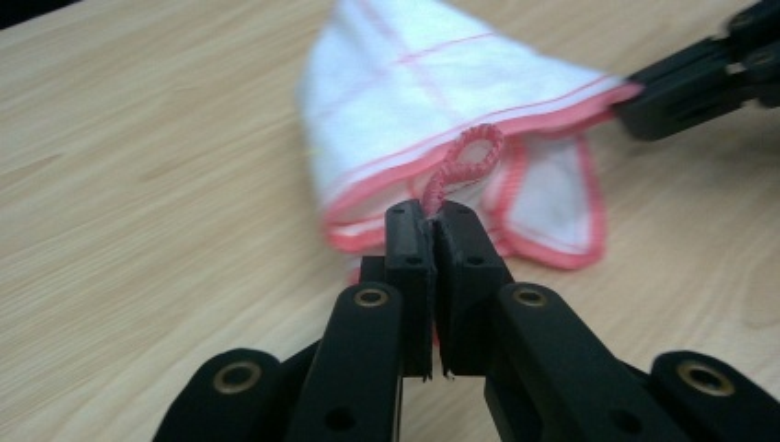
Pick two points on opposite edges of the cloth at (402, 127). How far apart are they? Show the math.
Actual size: about 13.2 cm
Edge pixels: (302, 120), (584, 140)
Apparent size = sqrt((584 - 302)^2 + (140 - 120)^2) = 283 px
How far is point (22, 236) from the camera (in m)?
0.197
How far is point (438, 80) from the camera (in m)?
0.160
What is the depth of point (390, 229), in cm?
9.6
